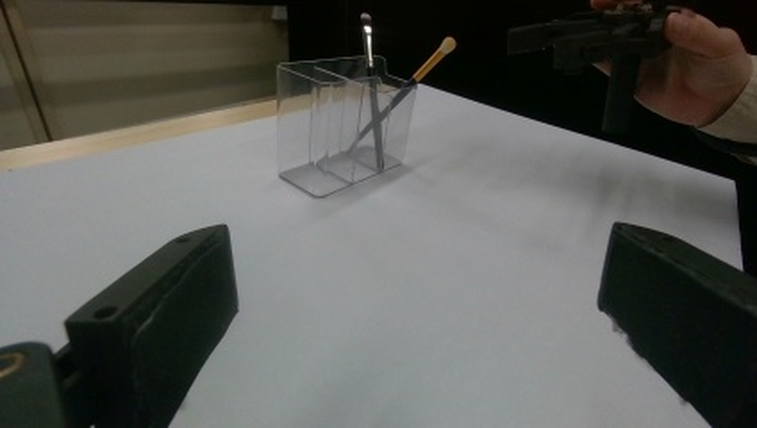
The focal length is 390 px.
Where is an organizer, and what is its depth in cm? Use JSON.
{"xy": [345, 106], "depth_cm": 31.1}
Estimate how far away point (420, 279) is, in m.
0.27
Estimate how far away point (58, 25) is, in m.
1.14
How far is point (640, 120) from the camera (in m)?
0.72
